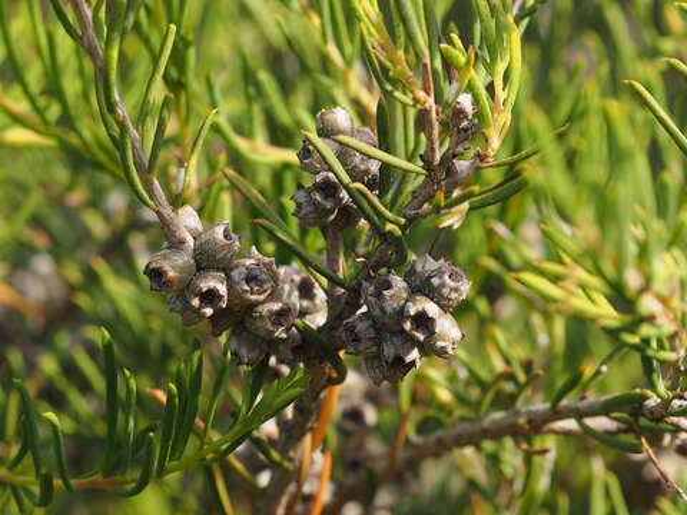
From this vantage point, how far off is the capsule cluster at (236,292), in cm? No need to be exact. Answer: 13
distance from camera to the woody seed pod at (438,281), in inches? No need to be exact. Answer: 5
